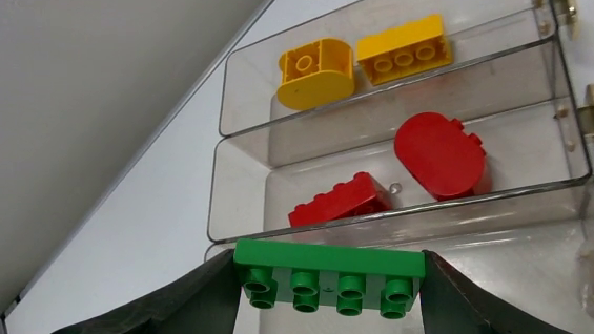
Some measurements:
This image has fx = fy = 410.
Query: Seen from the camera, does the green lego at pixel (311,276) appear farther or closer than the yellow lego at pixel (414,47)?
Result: closer
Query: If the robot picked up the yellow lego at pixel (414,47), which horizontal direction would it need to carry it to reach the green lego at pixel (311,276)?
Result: left
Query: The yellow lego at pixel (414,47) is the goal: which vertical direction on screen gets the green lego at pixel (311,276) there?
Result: up
